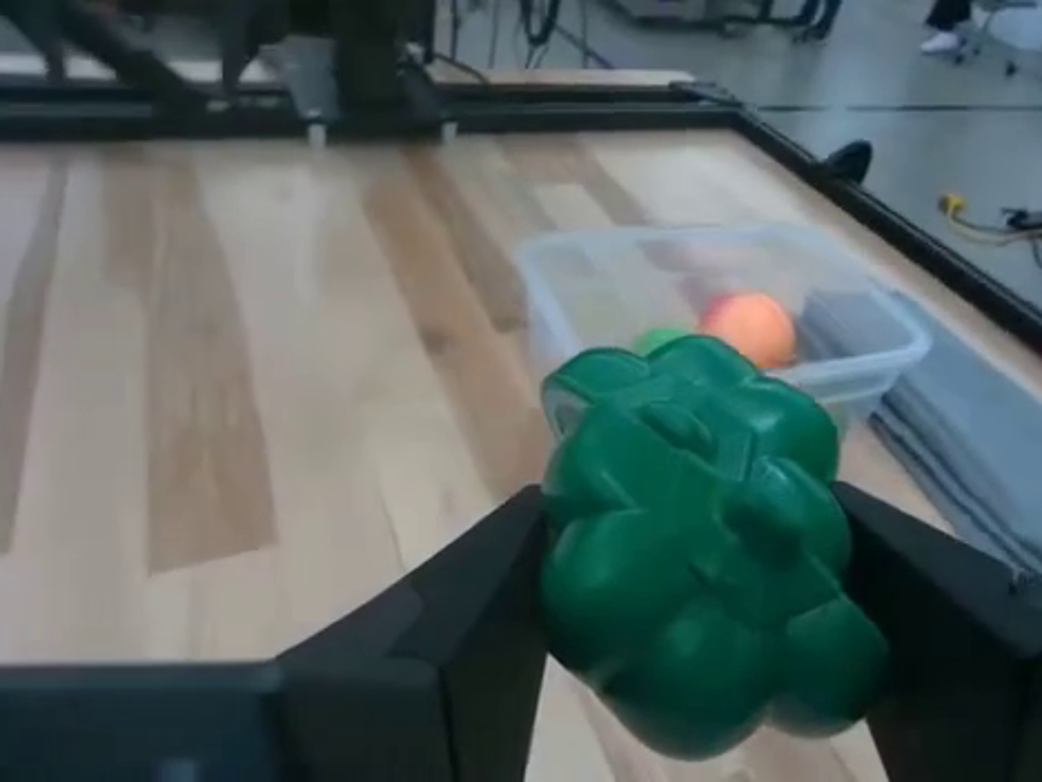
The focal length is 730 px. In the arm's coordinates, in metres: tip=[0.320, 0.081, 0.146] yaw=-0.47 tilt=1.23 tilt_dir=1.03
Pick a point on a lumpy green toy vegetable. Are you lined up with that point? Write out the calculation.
Lumpy green toy vegetable: pixel (709, 535)
Where the gripper would land if lowered straight down: (687, 510)
Gap right in the picture ≈ -0.004 m
Gap up in the picture ≈ -0.021 m
Picture right, in the arm's axes = (cos(yaw), sin(yaw)) = (cos(-0.47), sin(-0.47)) = (0.892, -0.453)
Picture up, in the arm's axes = (-sin(yaw), cos(yaw)) = (0.453, 0.892)
Move = gap right × picture right + gap up × picture up = -0.004 × (0.892, -0.453) + (-0.021) × (0.453, 0.892) = (-0.013, -0.017) m
New position = tip + move = (0.320, 0.081) + (-0.013, -0.017) = (0.307, 0.064) m
Length of the move = √((-0.013)² + (-0.017)²) = 0.021 m
Lined up (within 0.02 m)? 0.021 ≥ 0.02, so no
